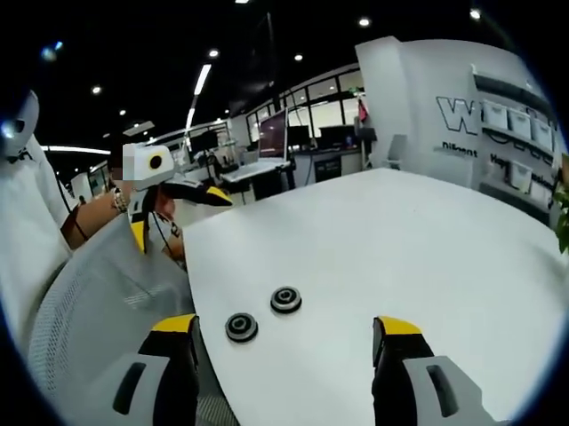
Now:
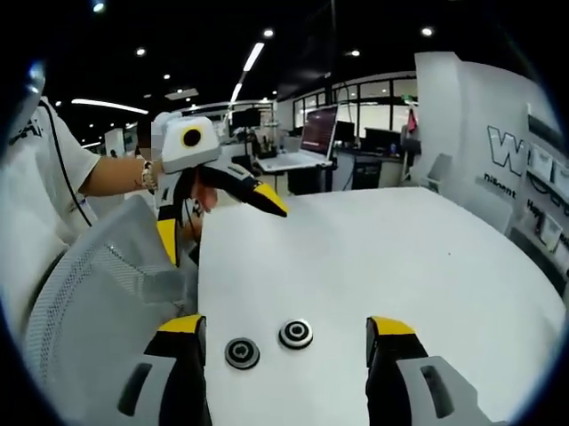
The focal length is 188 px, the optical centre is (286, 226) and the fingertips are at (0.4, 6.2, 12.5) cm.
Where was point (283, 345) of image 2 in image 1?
[275, 311]
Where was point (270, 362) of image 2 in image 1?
[267, 330]
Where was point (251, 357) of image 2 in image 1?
[249, 327]
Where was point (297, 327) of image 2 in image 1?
[285, 293]
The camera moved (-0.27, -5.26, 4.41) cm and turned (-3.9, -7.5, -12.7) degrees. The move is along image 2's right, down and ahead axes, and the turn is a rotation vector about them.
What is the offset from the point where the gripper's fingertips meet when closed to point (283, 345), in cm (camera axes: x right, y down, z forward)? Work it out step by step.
Same point in image 1: (275, 311)
Lens distortion: too large to triangulate
Depth ≈ 21.1 cm
Right of the camera ≈ -0.5 cm
Down from the camera ≈ 15.6 cm
Offset = (right, down, depth) - fingertips = (-0.5, 15.6, 21.1) - (0.4, 6.2, 12.5) = (-0.9, 9.4, 8.6) cm
Between the fingers? no
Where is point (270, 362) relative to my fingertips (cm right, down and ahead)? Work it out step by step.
Same point in image 1: (267, 330)
Lens distortion: too large to triangulate
Depth ≈ 18.9 cm
Right of the camera ≈ -2.0 cm
Down from the camera ≈ 16.9 cm
Offset = (right, down, depth) - fingertips = (-2.0, 16.9, 18.9) - (0.4, 6.2, 12.5) = (-2.4, 10.7, 6.4) cm
Between the fingers? no
